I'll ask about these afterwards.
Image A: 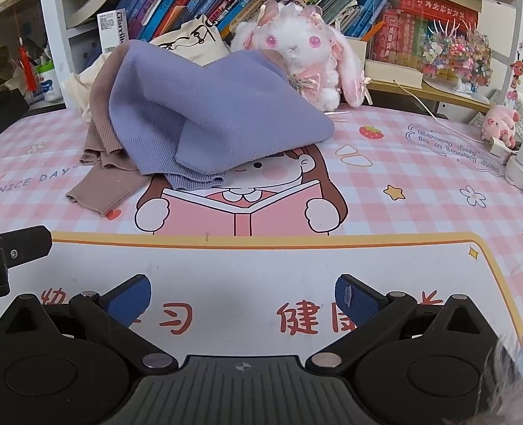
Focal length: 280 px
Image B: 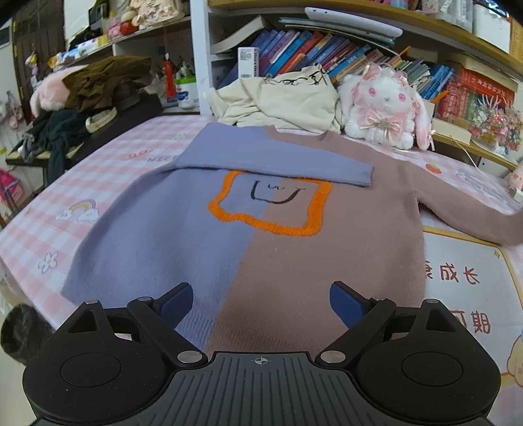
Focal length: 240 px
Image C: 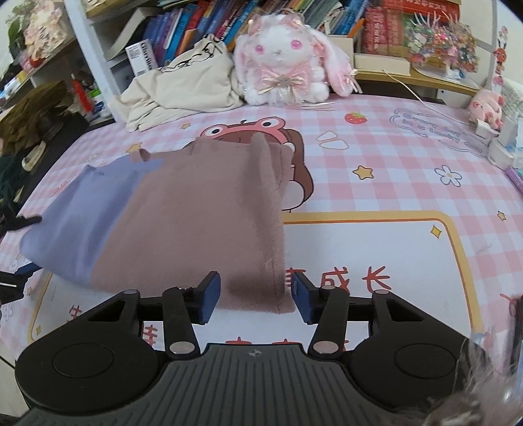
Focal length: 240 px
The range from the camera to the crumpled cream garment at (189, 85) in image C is 17.2 inches.
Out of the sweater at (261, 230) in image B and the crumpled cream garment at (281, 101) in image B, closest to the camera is the sweater.
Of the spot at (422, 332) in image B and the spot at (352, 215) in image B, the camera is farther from the spot at (352, 215) in image B.
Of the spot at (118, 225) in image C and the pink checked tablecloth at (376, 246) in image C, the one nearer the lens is the pink checked tablecloth at (376, 246) in image C.
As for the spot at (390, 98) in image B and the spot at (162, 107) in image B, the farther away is the spot at (162, 107) in image B.
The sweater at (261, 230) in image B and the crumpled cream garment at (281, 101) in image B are 15.0 inches apart.
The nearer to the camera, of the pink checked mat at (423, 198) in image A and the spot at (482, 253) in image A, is the spot at (482, 253) in image A.
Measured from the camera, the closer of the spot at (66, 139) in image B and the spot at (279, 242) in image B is the spot at (279, 242) in image B.
